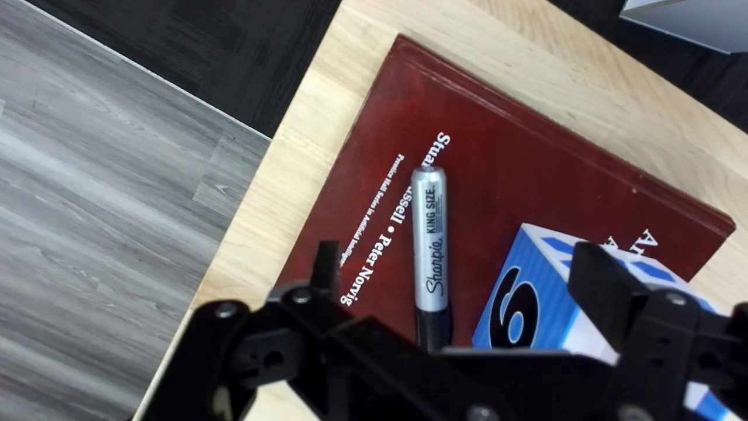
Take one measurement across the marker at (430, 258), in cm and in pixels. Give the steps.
Real size: about 2.0 cm
Edges: (414, 259), (446, 258)
Size in pixels = sqrt((446 - 414)^2 + (259 - 258)^2) = 32 px
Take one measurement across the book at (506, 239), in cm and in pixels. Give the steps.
Real size: about 15.5 cm
Edges: (452, 337), (567, 129)
Size in pixels = sqrt((567 - 452)^2 + (337 - 129)^2) = 238 px
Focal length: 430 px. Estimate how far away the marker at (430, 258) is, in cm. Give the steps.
Depth = focal length * real size / size in pixels = 430 * 2.0 / 32 = 26.9 cm
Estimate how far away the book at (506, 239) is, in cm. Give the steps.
Depth = focal length * real size / size in pixels = 430 * 15.5 / 238 = 28.0 cm
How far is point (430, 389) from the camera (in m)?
0.075
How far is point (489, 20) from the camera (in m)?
0.270
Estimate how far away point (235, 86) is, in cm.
112.2
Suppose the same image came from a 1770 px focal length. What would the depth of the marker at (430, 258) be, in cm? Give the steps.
Depth = focal length * real size / size in pixels = 1770 * 2.0 / 32 = 110.6 cm
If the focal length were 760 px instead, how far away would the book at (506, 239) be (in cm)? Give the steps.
Depth = focal length * real size / size in pixels = 760 * 15.5 / 238 = 49.5 cm
